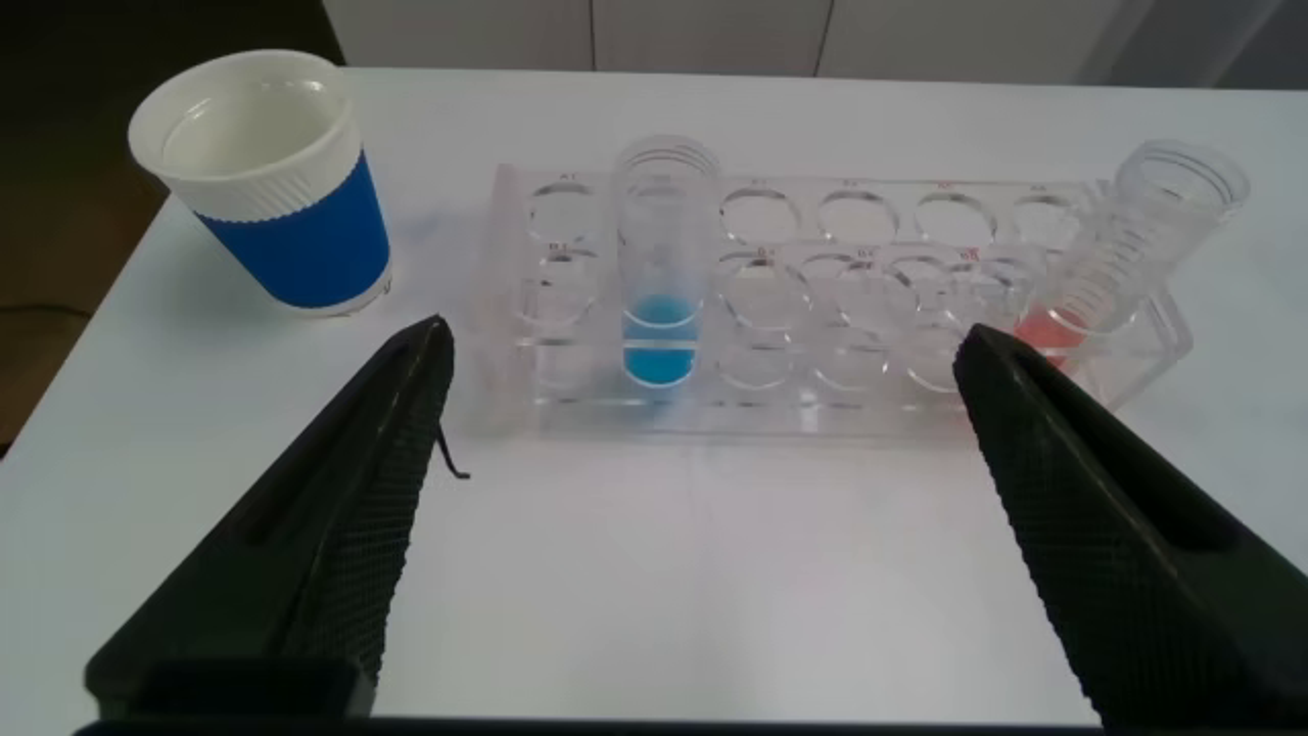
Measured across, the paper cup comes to 7.1 cm.
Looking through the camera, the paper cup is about 25.1 cm away.
